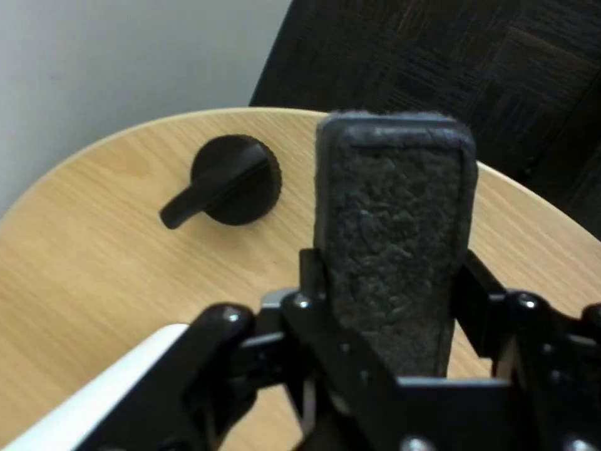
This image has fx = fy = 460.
Question: Which of the two, the spot at pixel <580, 60> or the duster near <397, 218>, is further from the camera?
A) the duster near <397, 218> B) the spot at pixel <580, 60>
Answer: B

Question: Now determine: the spot at pixel <184, 275> or the spot at pixel <41, 378>, which is farther from the camera?
A) the spot at pixel <41, 378> B) the spot at pixel <184, 275>
Answer: A

Question: What's the as-the-crow-flies distance from the duster near <397, 218> to the spot at pixel <580, 60>?
A) 98.6 cm B) 63.0 cm
Answer: A

Question: Which is farther out, the spot at pixel <432, 287> or the spot at pixel <464, 425>?
A) the spot at pixel <464, 425> B) the spot at pixel <432, 287>
Answer: B

Question: Depth of the spot at pixel <496, 191> from the viewer?
A) 31.6 cm B) 14.4 cm
Answer: A

